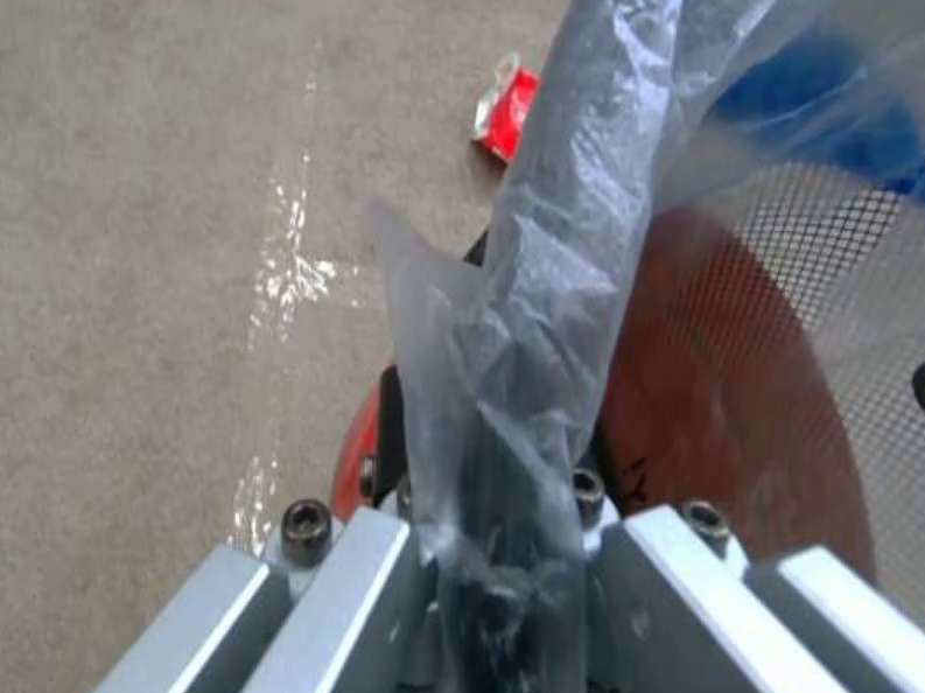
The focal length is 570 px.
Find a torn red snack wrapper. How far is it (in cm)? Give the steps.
Pixel: (502, 107)
Edge pixels: (489, 150), (519, 59)
Apparent span = √((519 − 489)² + (150 − 59)²) = 96 px
Physical span ≈ 11.8 cm
Depth = focal length × physical span ÷ apparent span = 570 × 11.8 ÷ 96 = 70.1 cm
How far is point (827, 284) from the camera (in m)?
0.192
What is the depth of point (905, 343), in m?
0.181
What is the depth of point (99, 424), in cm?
50.5
